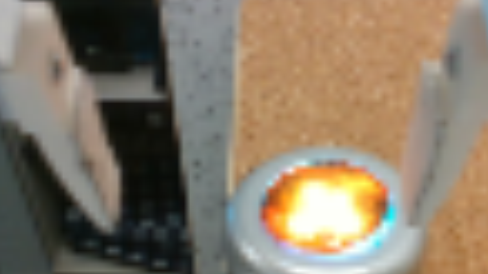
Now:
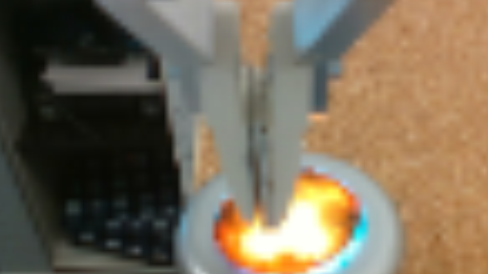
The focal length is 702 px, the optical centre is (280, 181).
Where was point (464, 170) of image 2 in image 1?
[477, 170]
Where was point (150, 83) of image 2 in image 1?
[156, 92]
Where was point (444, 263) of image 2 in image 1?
[459, 252]
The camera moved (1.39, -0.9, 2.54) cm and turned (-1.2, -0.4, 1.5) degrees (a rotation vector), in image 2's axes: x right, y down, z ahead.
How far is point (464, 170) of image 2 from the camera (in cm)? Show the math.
Match in image 1: (477, 170)
Lens distortion: small
With the camera's turn undone = (477, 170) rotated by (1.2, 0.4, -1.5) degrees = (482, 150)
Disparity in y = 150 - 170 = -20 px
Pixels from centre = 150 - 181 = -31 px
Depth = (focal length * move down - pixels from centre * move ahead) / disparity = (702 * (-0.9) - (-31) * 2.54) / (-20) = (-631.8 - (-78.74)) / (-20) = -553.06 / (-20) = 27.7 cm
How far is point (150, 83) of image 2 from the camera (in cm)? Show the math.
Match in image 1: (156, 92)
Lens distortion: small
With the camera's turn undone = (156, 92) rotated by (1.2, 0.4, -1.5) degrees = (158, 80)
Disparity in x = 158 - 150 = 8 px, too small to triangulate
Depth by eye ≈ 154.3 cm
